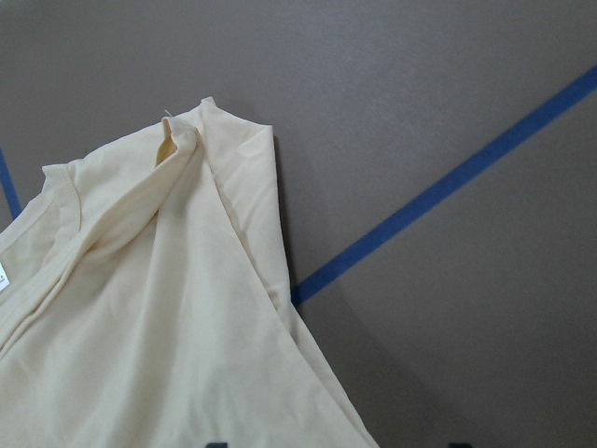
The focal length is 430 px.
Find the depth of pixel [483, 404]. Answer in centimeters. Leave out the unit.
19.3
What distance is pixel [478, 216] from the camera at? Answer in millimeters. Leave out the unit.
213
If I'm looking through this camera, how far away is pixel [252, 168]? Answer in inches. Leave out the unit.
9.9
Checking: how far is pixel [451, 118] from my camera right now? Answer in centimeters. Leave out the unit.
23.0
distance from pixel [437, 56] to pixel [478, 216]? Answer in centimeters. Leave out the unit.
9.5
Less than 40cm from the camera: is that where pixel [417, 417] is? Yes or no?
yes
